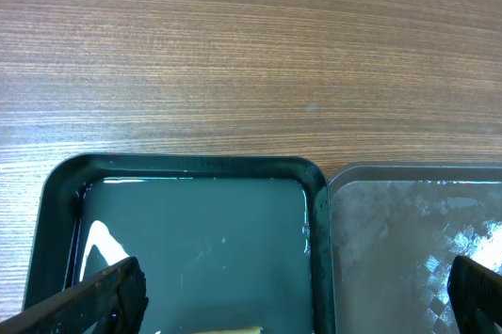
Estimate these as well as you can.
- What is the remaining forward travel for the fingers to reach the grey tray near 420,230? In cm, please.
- Approx. 14.9 centimetres
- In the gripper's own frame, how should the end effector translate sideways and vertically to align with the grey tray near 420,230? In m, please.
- 0.110 metres right and 0.100 metres down
